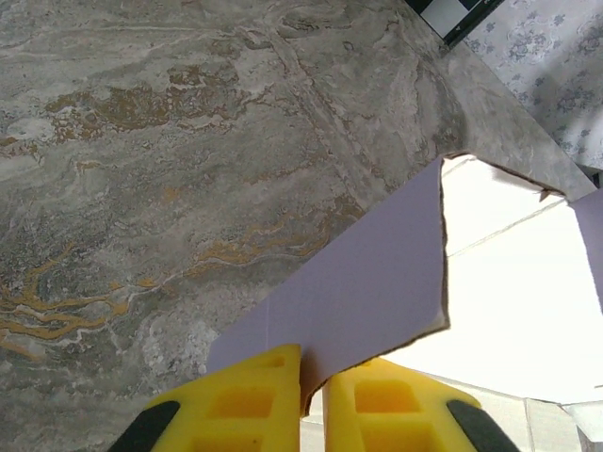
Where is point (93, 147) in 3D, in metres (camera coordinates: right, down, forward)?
(-0.104, -0.039, 0.179)

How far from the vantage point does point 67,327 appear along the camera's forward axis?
0.476ft

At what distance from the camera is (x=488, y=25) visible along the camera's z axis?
0.56 m

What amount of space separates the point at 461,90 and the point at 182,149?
359 mm

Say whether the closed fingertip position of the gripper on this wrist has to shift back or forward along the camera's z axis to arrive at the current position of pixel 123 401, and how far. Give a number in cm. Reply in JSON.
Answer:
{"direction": "forward", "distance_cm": 5.2}

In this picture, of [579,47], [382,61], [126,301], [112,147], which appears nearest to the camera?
[126,301]

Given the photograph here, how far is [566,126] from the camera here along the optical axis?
0.60m

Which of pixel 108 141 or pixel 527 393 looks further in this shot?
pixel 527 393

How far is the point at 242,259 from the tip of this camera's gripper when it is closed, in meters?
0.11

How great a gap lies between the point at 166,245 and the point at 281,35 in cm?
20.4

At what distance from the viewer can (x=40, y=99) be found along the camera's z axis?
175 millimetres

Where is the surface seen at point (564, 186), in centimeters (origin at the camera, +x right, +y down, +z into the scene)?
(34.3, -5.3, 48.5)

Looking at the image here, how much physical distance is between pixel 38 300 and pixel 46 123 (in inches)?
3.31

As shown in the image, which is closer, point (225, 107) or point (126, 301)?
point (126, 301)

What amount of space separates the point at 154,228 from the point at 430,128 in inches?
11.07

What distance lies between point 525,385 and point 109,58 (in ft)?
1.02

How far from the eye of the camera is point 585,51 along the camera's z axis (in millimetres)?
524

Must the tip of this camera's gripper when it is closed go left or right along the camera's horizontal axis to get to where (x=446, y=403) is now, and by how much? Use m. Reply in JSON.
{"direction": "right", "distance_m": 0.022}

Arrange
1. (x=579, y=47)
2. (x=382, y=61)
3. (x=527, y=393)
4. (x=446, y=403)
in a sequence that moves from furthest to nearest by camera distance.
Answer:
1. (x=579, y=47)
2. (x=382, y=61)
3. (x=527, y=393)
4. (x=446, y=403)

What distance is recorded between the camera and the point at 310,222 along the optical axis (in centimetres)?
23.2

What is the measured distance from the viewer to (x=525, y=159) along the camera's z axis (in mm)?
453

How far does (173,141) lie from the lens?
204mm

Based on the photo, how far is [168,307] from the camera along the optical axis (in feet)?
0.55

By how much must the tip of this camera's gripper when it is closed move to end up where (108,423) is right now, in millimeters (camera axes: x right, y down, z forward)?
(-77, 40, 47)

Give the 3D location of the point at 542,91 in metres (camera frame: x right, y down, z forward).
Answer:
(0.374, -0.214, 0.580)

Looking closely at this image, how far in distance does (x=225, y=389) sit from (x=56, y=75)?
0.627ft

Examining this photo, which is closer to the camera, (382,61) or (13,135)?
(13,135)
